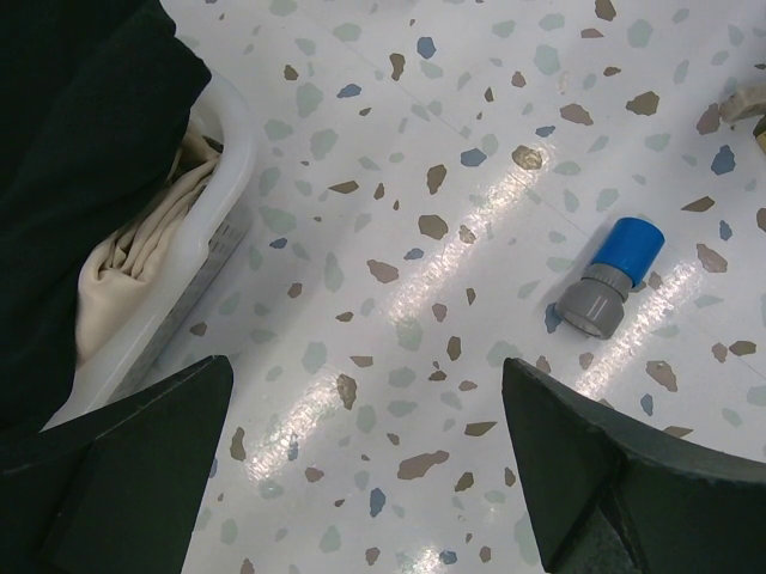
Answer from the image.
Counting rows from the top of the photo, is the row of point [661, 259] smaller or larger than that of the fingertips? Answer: smaller
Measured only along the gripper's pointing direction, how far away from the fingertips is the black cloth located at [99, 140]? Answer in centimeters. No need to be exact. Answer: roughly 6 cm
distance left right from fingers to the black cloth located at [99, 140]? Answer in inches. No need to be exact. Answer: 3 in to the left
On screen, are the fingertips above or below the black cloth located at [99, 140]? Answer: below
